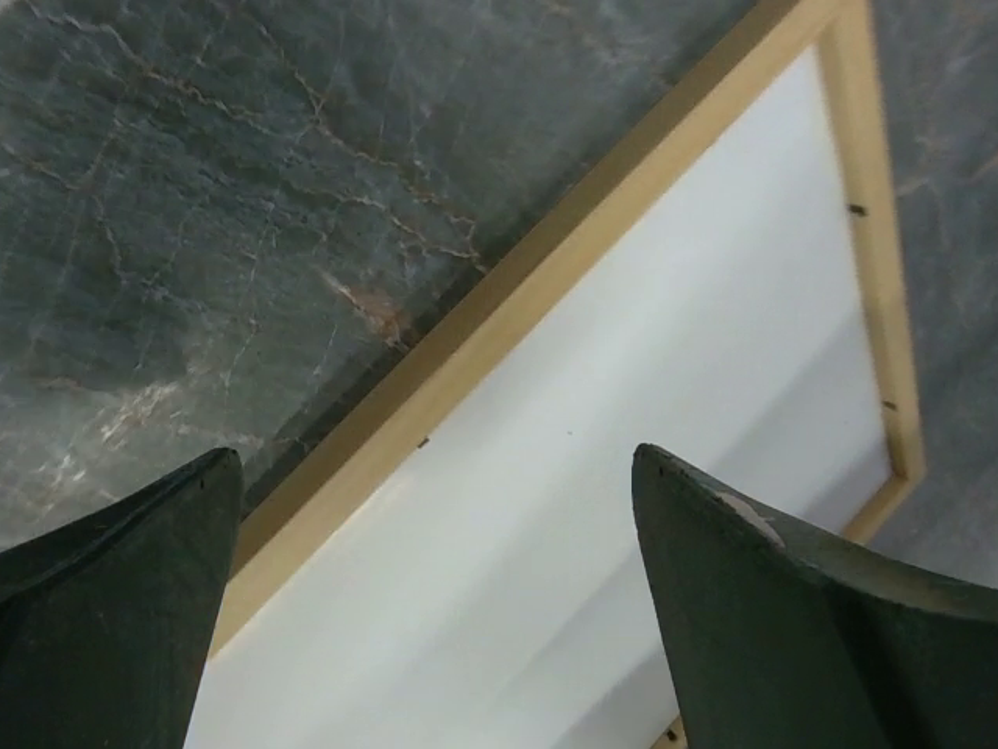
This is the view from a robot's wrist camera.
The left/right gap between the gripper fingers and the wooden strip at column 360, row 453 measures 21 millimetres to the left.
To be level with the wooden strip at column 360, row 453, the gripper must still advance 25 millimetres.
